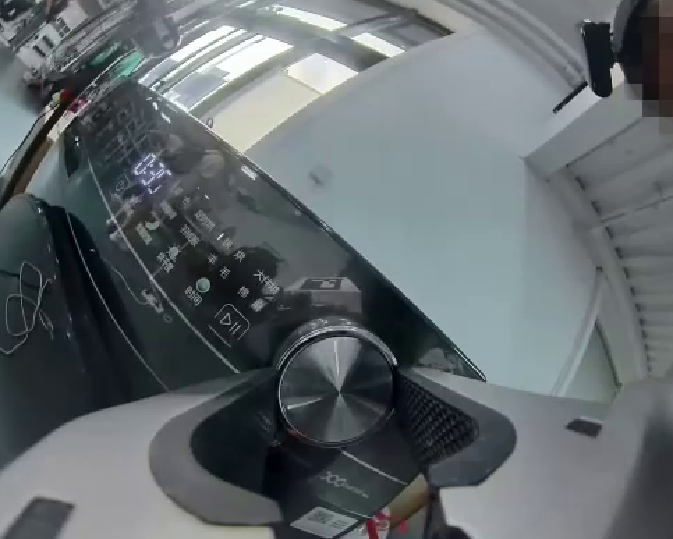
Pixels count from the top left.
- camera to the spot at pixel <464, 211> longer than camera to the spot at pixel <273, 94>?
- no
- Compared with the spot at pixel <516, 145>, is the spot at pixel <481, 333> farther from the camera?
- no
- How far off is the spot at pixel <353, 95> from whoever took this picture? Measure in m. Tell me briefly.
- 1.009 meters from the camera.
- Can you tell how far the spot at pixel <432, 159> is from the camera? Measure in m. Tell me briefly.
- About 0.986 meters from the camera.
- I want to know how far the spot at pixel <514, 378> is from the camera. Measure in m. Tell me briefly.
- Around 0.880 meters.
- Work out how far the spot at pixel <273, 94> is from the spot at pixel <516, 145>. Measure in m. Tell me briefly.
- Roughly 1.853 meters in a straight line.
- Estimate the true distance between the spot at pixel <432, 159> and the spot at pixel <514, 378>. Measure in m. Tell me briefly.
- About 1.277 meters, straight-line.
